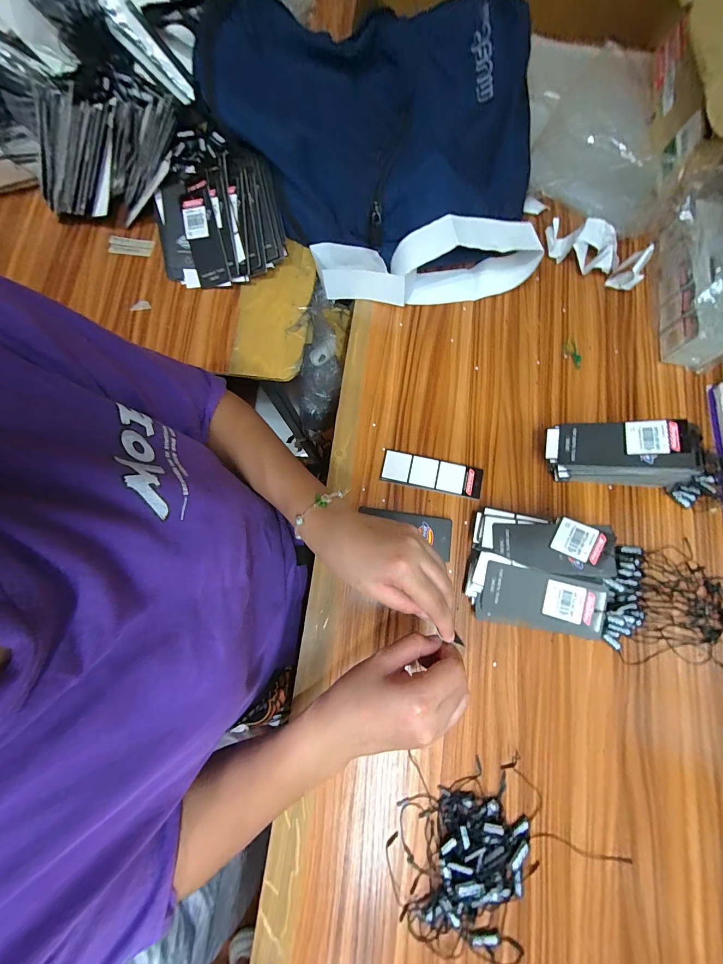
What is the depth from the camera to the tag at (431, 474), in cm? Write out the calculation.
Opposite edges: (381, 464), (481, 485)
Actual size across the view ~ 12.2 cm
Size in pixels = sqrt((481 - 381)**2 + (485 - 464)**2) = 102 px
Focal length ~ 330 px
Depth = focal length * actual size / size in pixels = 330 * 12.2 / 102 = 39.5 cm
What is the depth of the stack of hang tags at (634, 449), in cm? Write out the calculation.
Opposite edges: (544, 453), (704, 453)
Actual size across the view ~ 17.5 cm
Size in pixels = 704 - 544 = 160 px
Depth = focal length * actual size / size in pixels = 330 * 17.5 / 160 = 36.1 cm
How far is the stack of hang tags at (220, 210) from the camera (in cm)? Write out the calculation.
Opposite edges: (224, 151), (223, 288)
Actual size across the view ~ 18.0 cm
Size in pixels = sqrt((224 - 223)**2 + (288 - 151)**2) = 137 px
Depth = focal length * actual size / size in pixels = 330 * 18.0 / 137 = 43.4 cm
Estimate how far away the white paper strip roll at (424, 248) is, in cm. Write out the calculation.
Opposite edges: (317, 274), (543, 249)
Actual size across the view ~ 28.8 cm
Size in pixels = sqrt((543 - 317)**2 + (274 - 249)**2) = 227 px
Depth = focal length * actual size / size in pixels = 330 * 28.8 / 227 = 41.9 cm
